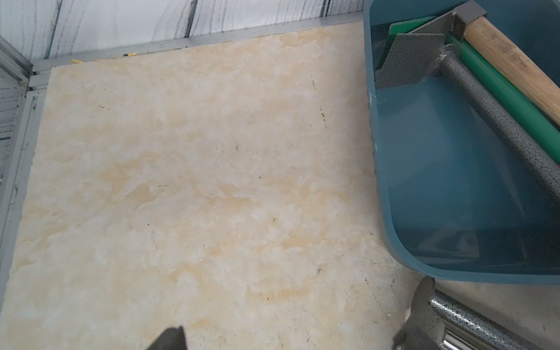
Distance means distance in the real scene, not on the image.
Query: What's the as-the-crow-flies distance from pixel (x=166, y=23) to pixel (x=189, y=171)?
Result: 24 cm
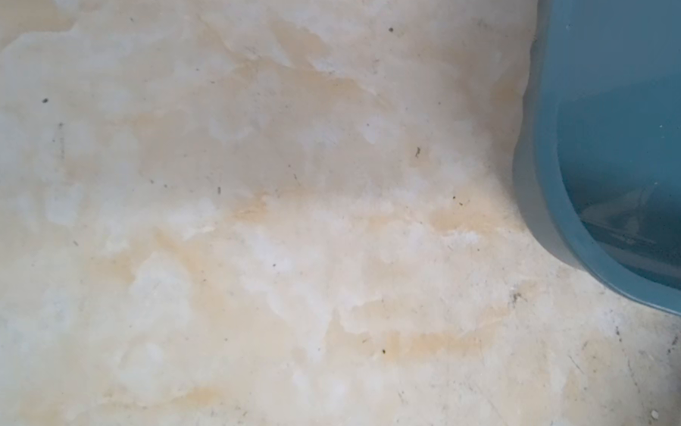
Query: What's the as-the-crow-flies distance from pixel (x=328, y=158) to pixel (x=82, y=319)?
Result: 11 cm
